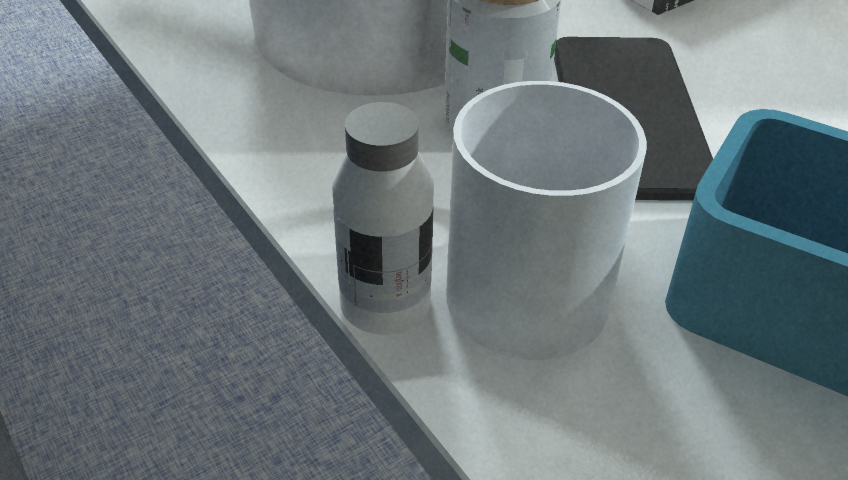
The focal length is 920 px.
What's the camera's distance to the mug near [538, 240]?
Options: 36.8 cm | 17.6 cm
36.8 cm
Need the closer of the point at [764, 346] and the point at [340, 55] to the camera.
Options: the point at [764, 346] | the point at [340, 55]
the point at [764, 346]
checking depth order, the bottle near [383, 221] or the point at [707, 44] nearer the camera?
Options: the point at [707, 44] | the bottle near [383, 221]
the bottle near [383, 221]
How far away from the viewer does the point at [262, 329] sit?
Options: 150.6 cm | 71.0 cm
150.6 cm
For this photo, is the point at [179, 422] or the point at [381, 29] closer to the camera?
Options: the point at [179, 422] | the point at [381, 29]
the point at [381, 29]
